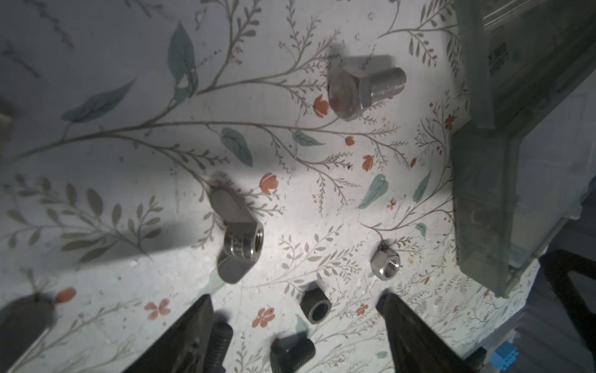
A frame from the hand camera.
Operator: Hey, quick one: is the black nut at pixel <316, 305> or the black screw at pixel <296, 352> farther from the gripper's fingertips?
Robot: black screw
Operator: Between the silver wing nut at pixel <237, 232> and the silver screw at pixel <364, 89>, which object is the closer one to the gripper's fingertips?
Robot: silver wing nut
